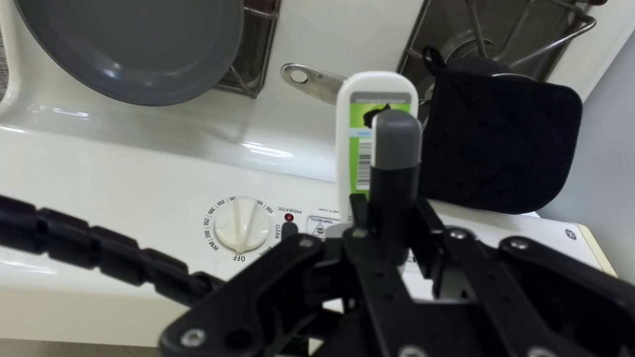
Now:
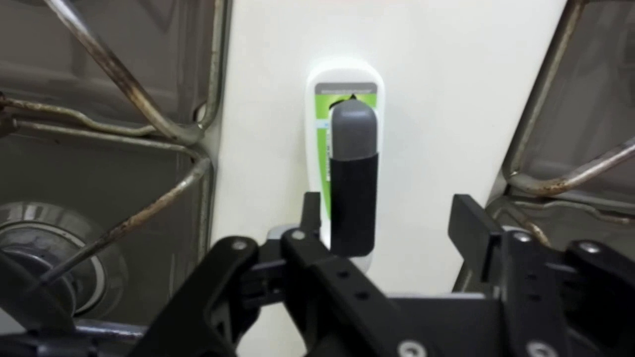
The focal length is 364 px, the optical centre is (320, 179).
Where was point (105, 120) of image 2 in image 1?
out of view
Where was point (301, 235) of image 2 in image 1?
on the gripper
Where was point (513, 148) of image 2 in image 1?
out of view
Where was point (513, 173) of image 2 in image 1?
out of view
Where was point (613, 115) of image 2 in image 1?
out of view
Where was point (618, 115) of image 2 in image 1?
out of view
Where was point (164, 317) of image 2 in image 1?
on the gripper
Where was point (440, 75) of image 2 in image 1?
out of view
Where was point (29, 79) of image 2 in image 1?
out of view
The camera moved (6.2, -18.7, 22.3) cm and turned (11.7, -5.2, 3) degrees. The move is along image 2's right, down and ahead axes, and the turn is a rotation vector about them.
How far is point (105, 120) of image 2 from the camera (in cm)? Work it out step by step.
Same point in image 1: out of view, so can't triangulate
Estimated depth ≈ 20.2 cm
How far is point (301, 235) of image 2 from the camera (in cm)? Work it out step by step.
Same point in image 1: it moves with the camera, so can't triangulate
Estimated depth ≈ 12.7 cm
